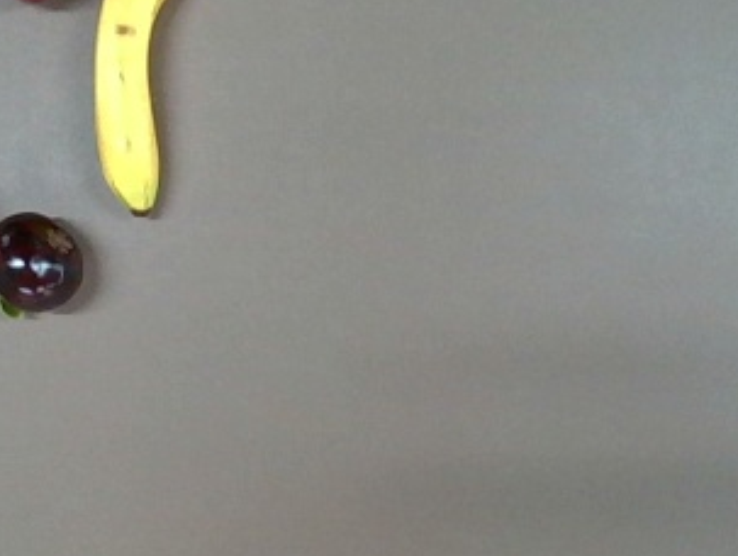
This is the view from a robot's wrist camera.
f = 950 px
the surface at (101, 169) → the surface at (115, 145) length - 4.2 cm
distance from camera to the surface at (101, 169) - 59.8 cm
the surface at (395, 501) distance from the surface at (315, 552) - 6.5 cm
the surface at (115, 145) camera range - 56.1 cm
